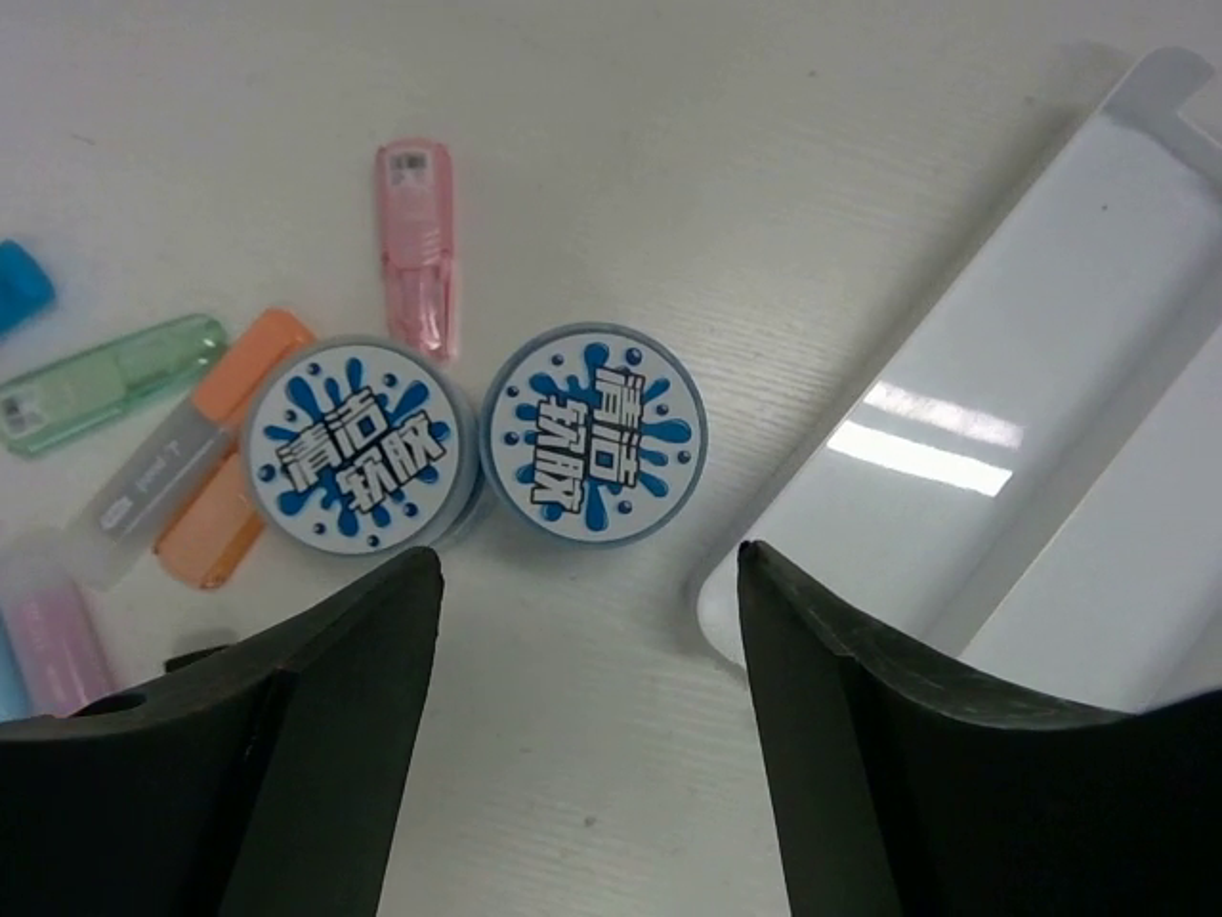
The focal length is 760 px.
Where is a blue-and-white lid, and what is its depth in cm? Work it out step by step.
Location: (596, 428)
Edges: (482, 435), (705, 435)
Size in pixels = 705 - 482 = 223 px
Actual size ~ 6.2 cm
Distance = focal length * actual size / size in pixels = 760 * 6.2 / 223 = 21.1 cm
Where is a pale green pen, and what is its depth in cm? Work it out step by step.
Location: (73, 396)
Edges: (95, 346), (125, 413)
Size in pixels = sqrt((125 - 95)**2 + (413 - 346)**2) = 73 px
Actual size ~ 2.6 cm
Distance = focal length * actual size / size in pixels = 760 * 2.6 / 73 = 27.1 cm
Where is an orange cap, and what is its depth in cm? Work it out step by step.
Location: (277, 333)
Edges: (209, 417), (294, 316)
Size in pixels = sqrt((294 - 209)**2 + (417 - 316)**2) = 132 px
Actual size ~ 4.6 cm
Distance = focal length * actual size / size in pixels = 760 * 4.6 / 132 = 26.5 cm
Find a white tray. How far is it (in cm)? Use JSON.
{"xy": [1012, 501], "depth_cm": 27.8}
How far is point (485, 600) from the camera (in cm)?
27.4
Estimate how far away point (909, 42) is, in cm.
29.6
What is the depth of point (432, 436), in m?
0.209
